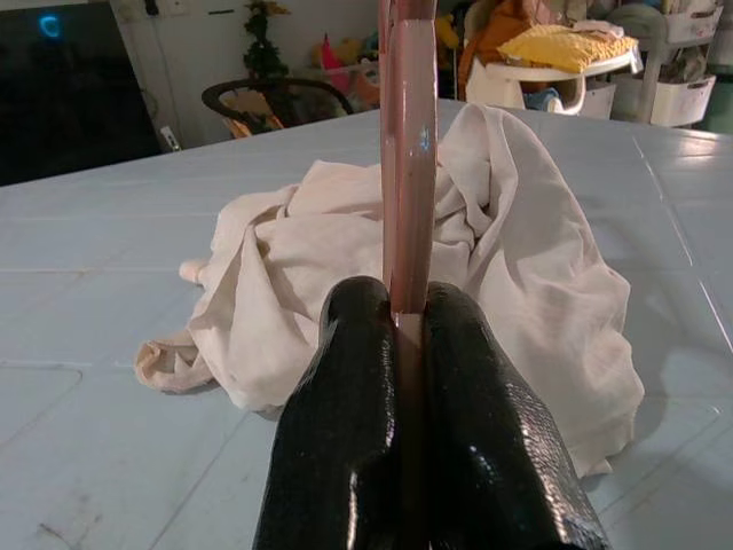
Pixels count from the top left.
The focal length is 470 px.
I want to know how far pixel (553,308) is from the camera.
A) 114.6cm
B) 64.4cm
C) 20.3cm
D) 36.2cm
C) 20.3cm
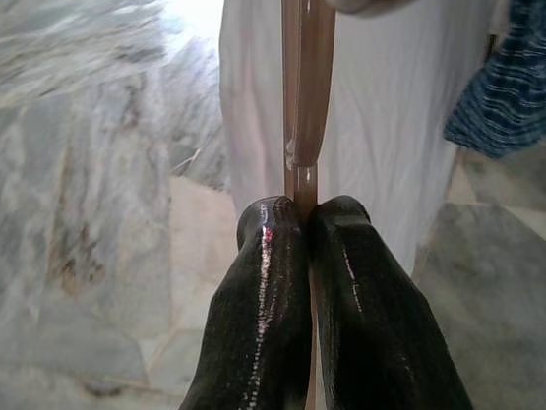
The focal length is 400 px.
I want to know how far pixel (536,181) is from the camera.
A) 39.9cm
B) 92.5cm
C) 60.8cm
B) 92.5cm
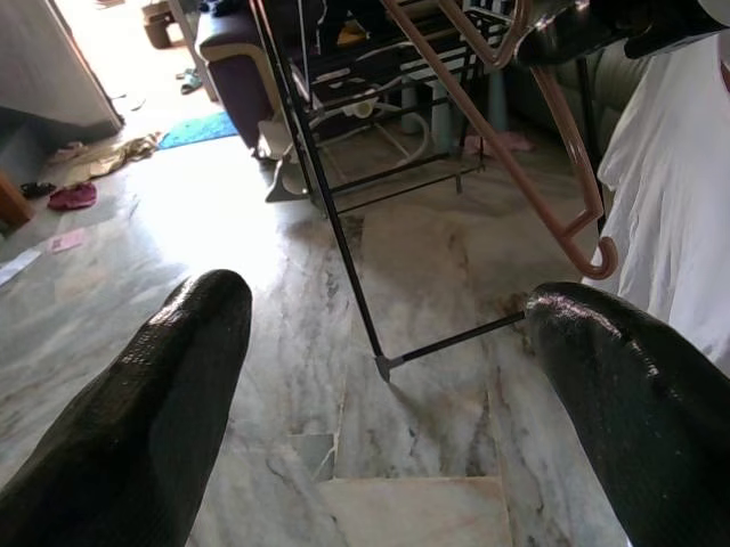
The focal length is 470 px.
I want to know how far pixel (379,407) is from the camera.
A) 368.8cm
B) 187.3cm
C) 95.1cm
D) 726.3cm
C) 95.1cm
